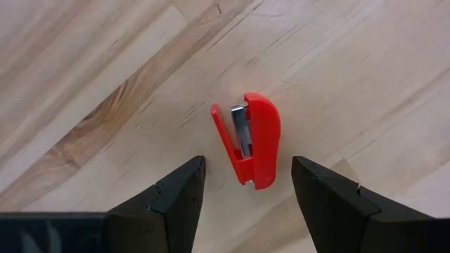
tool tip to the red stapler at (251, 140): 0.023 m
